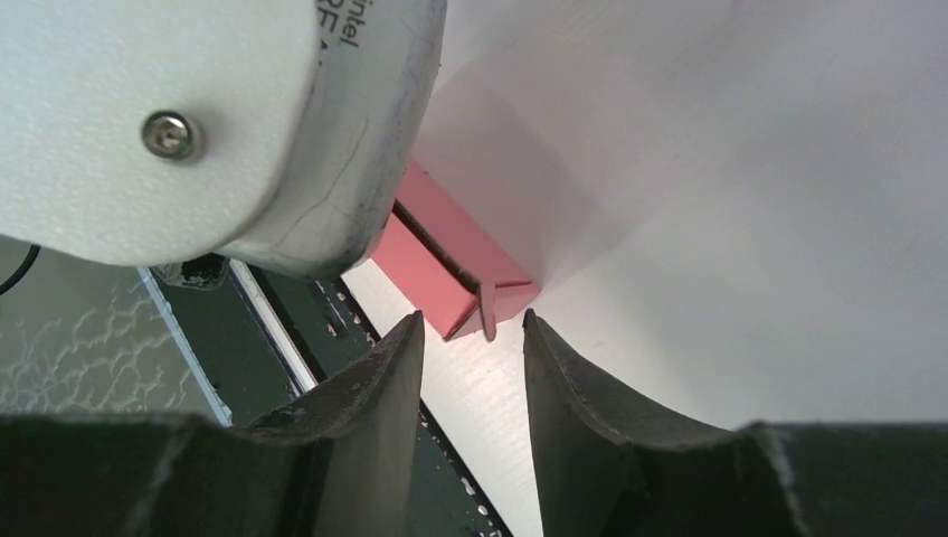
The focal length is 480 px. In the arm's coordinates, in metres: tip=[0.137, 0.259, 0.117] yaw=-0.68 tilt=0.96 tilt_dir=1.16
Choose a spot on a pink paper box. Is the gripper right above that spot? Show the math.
Pink paper box: at (439, 257)
Going straight down, the gripper lands at: (548, 304)
Error right in the picture ≈ -0.025 m
Error up in the picture ≈ 0.021 m
Picture right, in the arm's axes = (cos(yaw), sin(yaw)) = (cos(-0.68), sin(-0.68)) = (0.778, -0.629)
Picture up, in the arm's axes = (-sin(yaw), cos(yaw)) = (0.629, 0.778)
Move = error right · picture right + error up · picture up = -0.025 · (0.778, -0.629) + 0.021 · (0.629, 0.778) = (-0.006, 0.032) m
Goal = tip + move = (0.137, 0.259) + (-0.006, 0.032) = (0.131, 0.291) m
Length of the move = √((-0.006)² + 0.032²) = 0.033 m
Lined up (within 0.02 m)? 0.033 ≥ 0.02, so no
